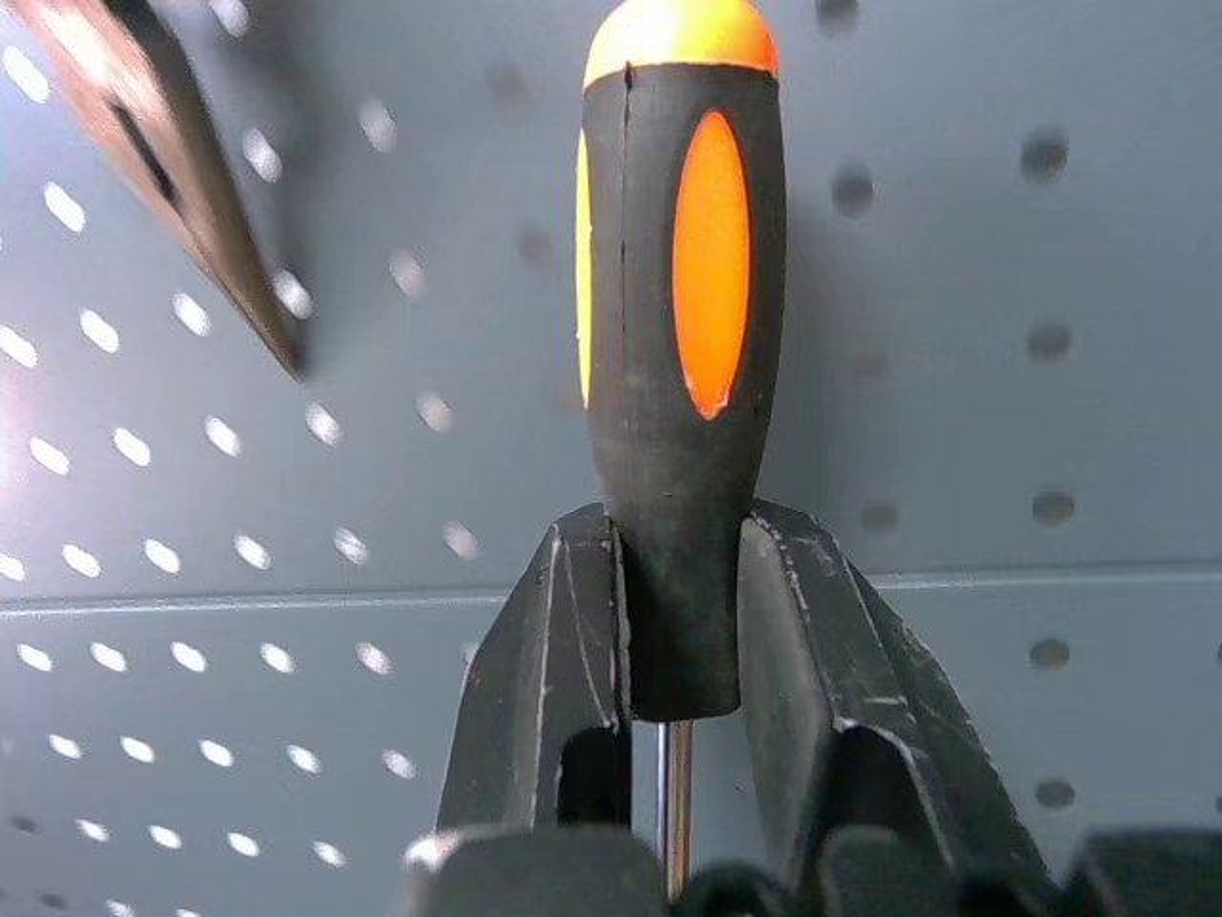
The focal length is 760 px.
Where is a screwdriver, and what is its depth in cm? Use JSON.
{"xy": [673, 323], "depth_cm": 7.8}
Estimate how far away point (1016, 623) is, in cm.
12.7
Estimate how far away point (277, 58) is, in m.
0.118
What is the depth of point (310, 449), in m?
0.138
